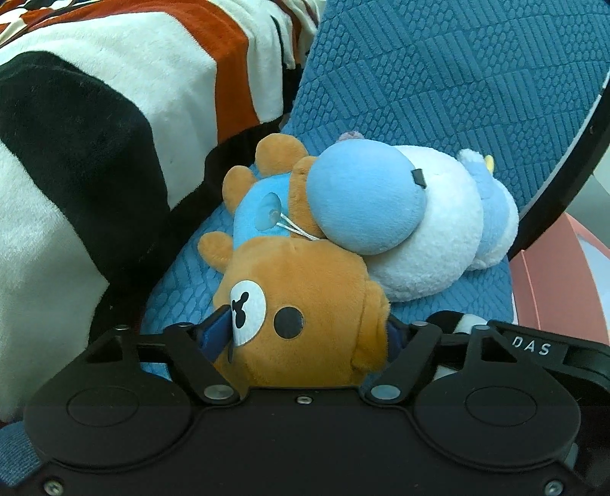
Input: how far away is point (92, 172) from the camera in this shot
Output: Approx. 12.3 centimeters.
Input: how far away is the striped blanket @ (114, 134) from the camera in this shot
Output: Approx. 13.7 centimeters.
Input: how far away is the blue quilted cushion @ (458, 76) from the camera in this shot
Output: Approx. 26.3 centimeters.
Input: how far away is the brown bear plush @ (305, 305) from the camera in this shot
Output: Approx. 13.0 centimeters.
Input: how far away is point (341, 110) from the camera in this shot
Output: Approx. 34.0 centimeters.
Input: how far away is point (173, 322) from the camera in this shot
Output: Approx. 19.9 centimeters.
